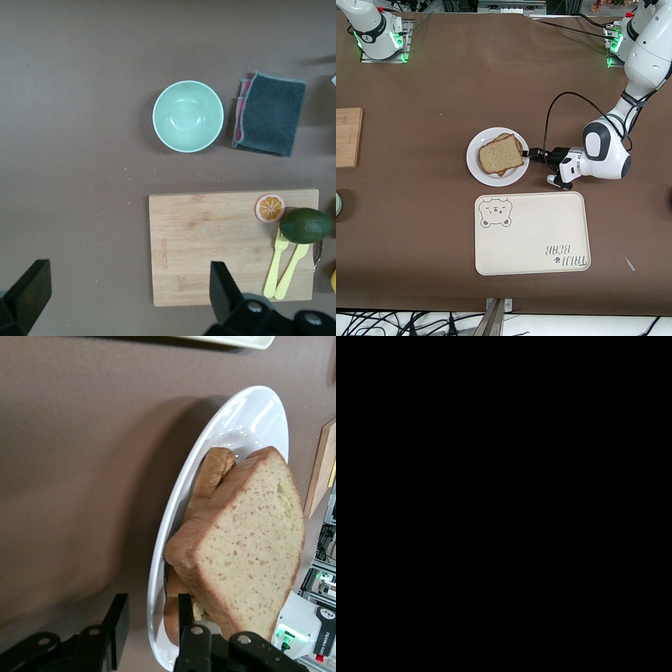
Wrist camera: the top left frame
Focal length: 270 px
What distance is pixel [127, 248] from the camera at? about 54.7 centimeters
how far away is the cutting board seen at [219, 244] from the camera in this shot about 54.1 centimeters
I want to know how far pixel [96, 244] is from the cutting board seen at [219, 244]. about 24.6 centimeters
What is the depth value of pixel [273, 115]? about 50.2 centimeters
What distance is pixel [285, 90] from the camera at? about 50.0 centimeters
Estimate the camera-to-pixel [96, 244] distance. about 54.2 centimeters
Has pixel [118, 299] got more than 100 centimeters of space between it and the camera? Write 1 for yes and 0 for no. 0
